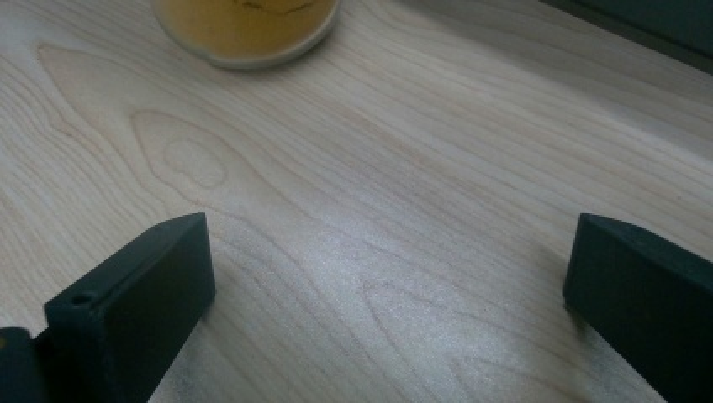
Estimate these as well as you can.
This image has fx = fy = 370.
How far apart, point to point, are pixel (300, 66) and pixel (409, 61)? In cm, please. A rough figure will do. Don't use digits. Four centimetres.
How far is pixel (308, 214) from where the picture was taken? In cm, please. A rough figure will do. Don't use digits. Ten centimetres.
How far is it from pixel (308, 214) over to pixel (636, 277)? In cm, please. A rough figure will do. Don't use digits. Seven centimetres.
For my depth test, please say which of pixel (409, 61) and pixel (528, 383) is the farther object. Pixel (409, 61).
